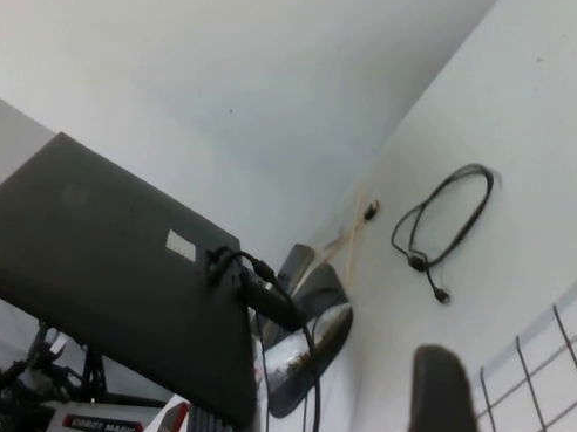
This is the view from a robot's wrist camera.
Q1. Does the camera see the point at x=296, y=80 from a shorter distance than the point at x=27, y=130? Yes or no?
A1. yes

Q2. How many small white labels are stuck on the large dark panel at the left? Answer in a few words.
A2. One label

Q3. Do you think the spot at pixel x=106, y=275 or the point at x=34, y=365 is closer to the camera?
A3. the spot at pixel x=106, y=275

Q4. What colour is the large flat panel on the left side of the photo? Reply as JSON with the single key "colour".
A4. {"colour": "black"}

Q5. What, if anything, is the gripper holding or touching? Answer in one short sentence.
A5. The gripper doesn't appear to be holding anything.

Q6. Find the depth of the point at x=484, y=249. Roughly is fine.
A6. 0.7 m

Q7. Could you estimate how far the point at x=306, y=273 is from the camera? Roughly is fine.
A7. 1.0 m

